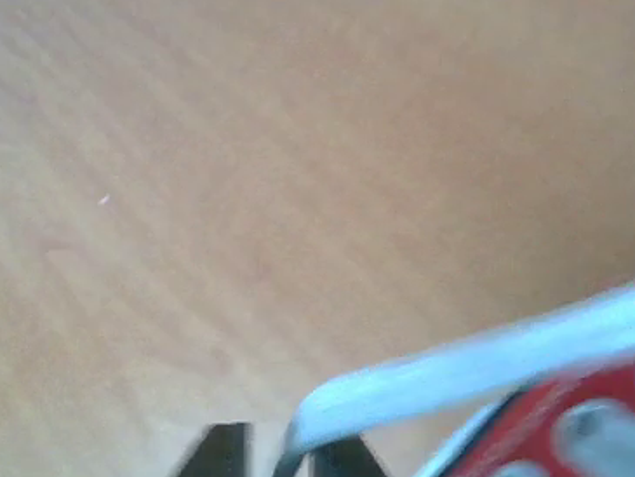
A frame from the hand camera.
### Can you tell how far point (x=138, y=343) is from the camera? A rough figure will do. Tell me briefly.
Measured from the camera, point (x=138, y=343) is 21 centimeters away.

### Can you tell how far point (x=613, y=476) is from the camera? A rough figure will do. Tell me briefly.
Measured from the camera, point (x=613, y=476) is 10 centimeters away.

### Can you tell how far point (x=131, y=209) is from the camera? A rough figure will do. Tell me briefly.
Measured from the camera, point (x=131, y=209) is 22 centimeters away.

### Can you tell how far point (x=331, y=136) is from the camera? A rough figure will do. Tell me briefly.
Measured from the camera, point (x=331, y=136) is 20 centimeters away.

